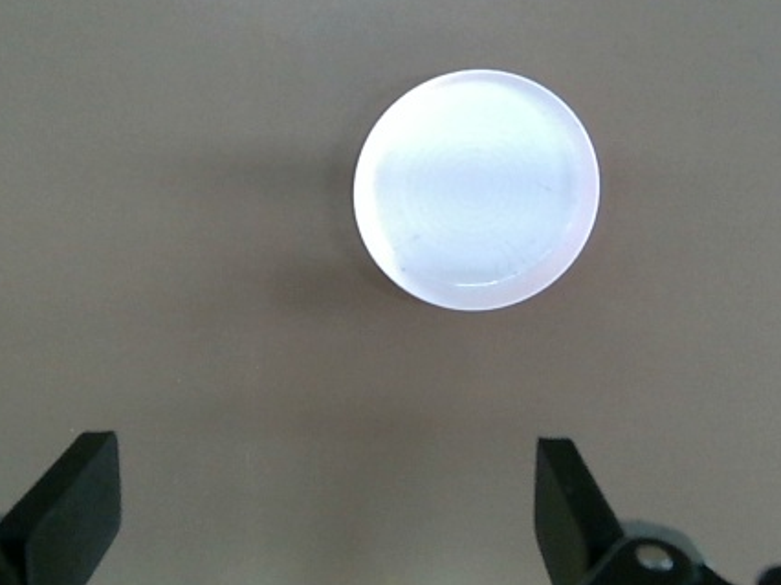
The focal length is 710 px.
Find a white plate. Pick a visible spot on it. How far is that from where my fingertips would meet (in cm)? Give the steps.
Where the fingertips would meet: at (333, 453), depth ≈ 16.4 cm
White plate: at (475, 169), depth ≈ 54.4 cm
Forward = object depth - fingertip depth = 54.4 - 16.4 = 38.0 cm
Right of the fingertips ≈ 8.4 cm
Down from the fingertips ≈ -8.0 cm
Straight-line distance = √(forward² + right² + down²) = √(38.0² + 8.4² + (-8.0)²) = 39.7 cm
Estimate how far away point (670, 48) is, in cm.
53.0
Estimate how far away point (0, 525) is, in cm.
11.5
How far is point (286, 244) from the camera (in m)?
0.558
